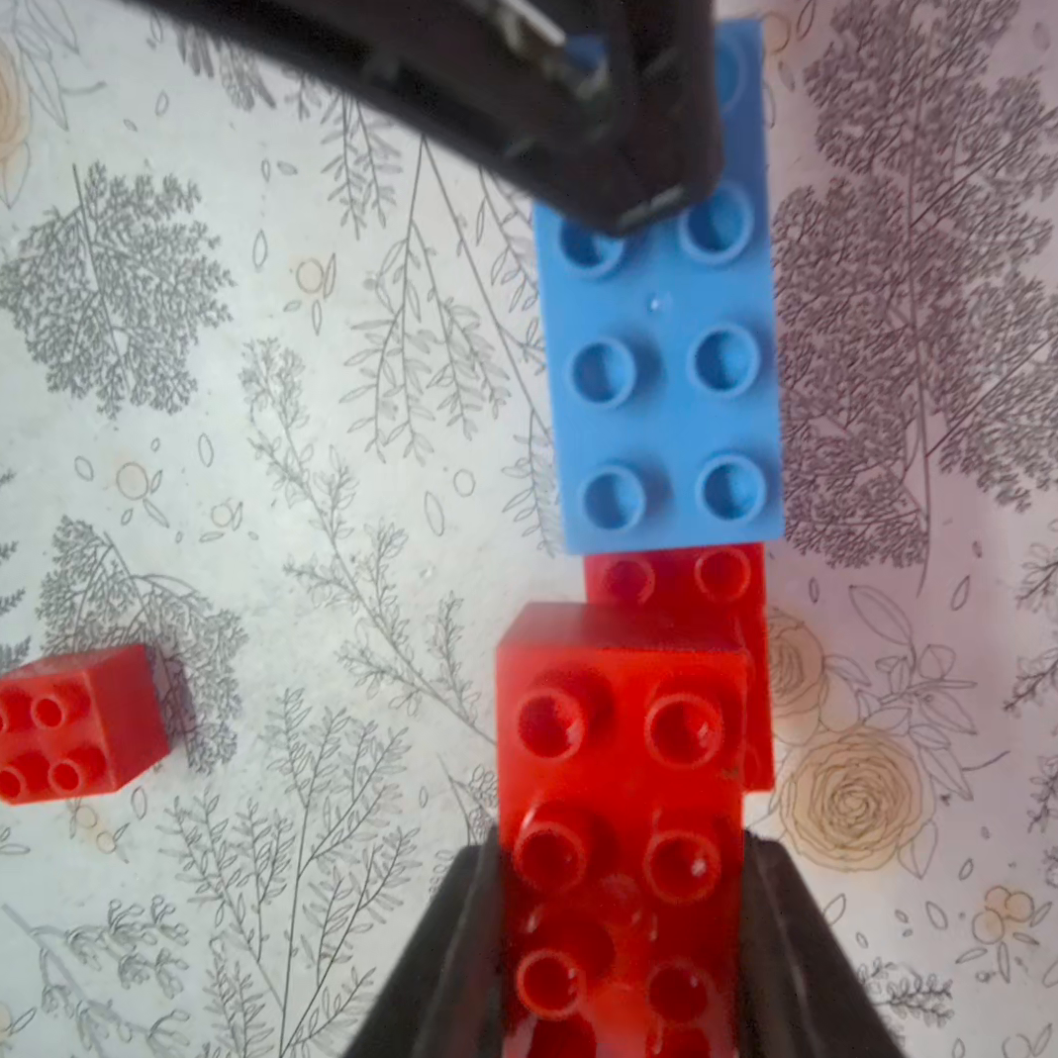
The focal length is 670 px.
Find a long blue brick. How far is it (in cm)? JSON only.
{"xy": [670, 368], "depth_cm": 8.3}
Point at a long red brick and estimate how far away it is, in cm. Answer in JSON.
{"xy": [624, 729], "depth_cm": 7.8}
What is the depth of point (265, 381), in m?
0.17
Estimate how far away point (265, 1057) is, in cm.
20.0
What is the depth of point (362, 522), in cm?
17.5
